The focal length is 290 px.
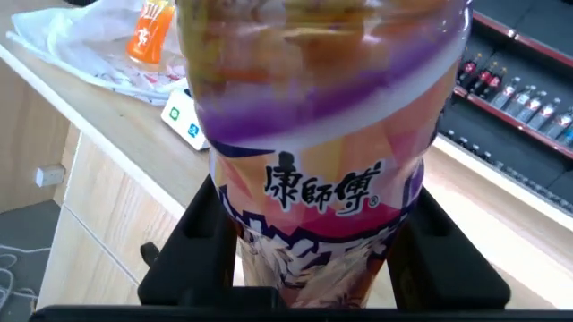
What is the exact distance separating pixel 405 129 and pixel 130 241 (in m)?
0.369

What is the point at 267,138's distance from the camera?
0.203 ft

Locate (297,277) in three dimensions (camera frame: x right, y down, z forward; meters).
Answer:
(0.004, 0.033, 0.085)

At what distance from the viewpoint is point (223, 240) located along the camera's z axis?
83 mm

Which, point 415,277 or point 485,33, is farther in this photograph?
point 485,33

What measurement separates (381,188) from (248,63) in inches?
1.64

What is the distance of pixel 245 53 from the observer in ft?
0.179

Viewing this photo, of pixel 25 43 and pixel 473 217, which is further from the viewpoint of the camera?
pixel 473 217

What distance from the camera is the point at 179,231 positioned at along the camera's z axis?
84 mm

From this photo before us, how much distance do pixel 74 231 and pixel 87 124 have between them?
0.167 meters

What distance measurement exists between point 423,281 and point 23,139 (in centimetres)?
132.4

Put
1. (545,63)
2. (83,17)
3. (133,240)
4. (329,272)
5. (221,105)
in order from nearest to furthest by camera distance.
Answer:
1. (221,105)
2. (329,272)
3. (133,240)
4. (83,17)
5. (545,63)

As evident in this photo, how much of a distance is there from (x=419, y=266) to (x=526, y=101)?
2203 millimetres

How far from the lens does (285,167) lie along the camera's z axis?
6.5 centimetres

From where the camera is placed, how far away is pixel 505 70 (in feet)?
5.839

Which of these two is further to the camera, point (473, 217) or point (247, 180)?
point (473, 217)

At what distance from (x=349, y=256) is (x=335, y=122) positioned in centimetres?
4.2

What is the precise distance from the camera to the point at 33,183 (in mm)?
1110

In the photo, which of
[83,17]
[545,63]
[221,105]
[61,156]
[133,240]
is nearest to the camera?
[221,105]

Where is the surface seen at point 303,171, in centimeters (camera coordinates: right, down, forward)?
(0.4, 0.2, 6.4)

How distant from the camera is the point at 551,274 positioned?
53.2 cm

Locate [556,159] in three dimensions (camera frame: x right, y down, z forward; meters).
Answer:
(1.513, -0.014, 1.628)

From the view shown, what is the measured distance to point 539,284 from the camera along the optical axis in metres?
0.543
